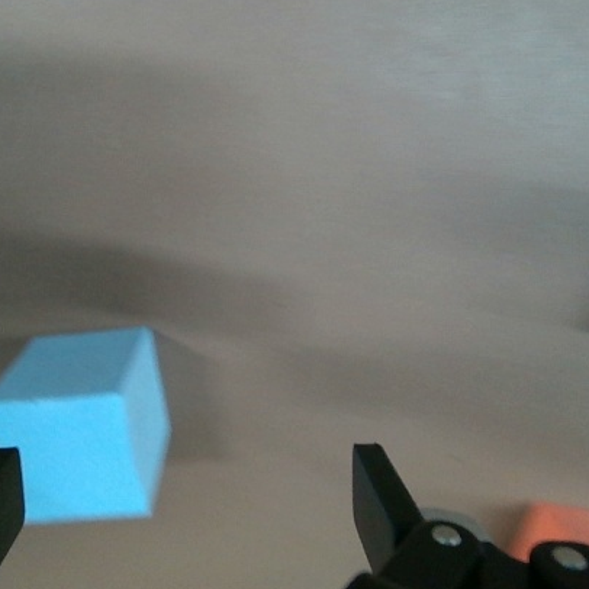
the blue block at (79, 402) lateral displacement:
44 mm left
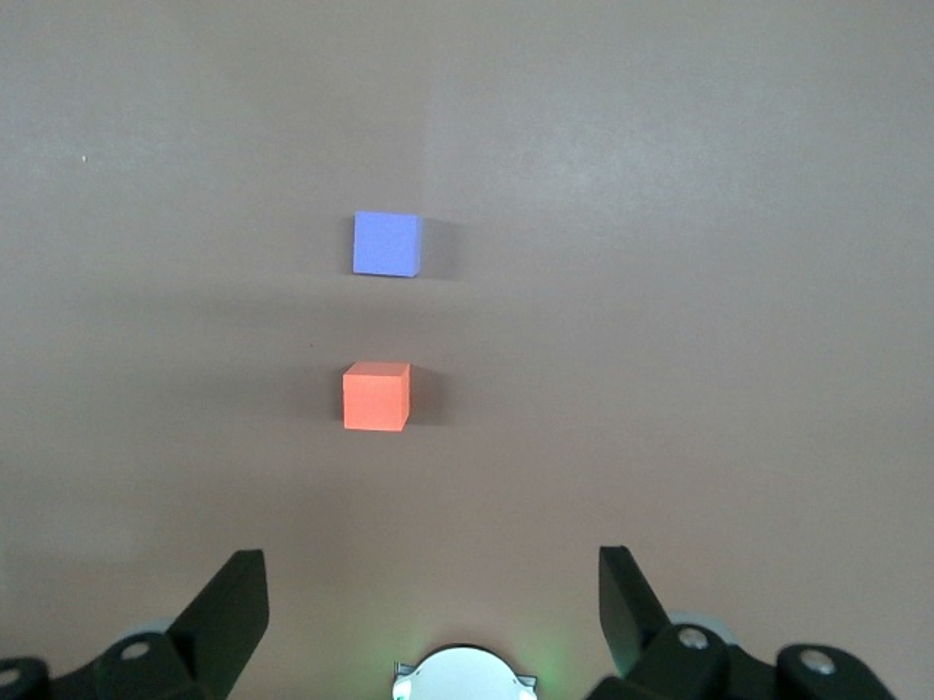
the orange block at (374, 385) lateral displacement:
86 mm left
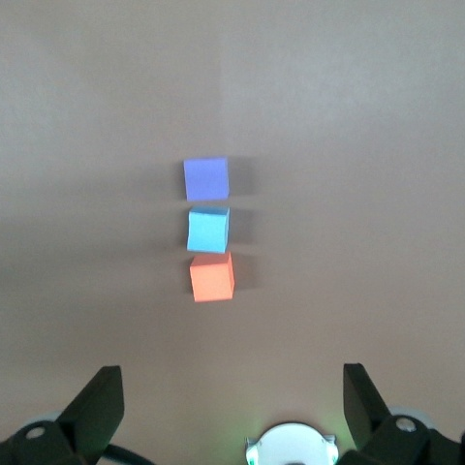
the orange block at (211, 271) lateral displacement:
59 mm left
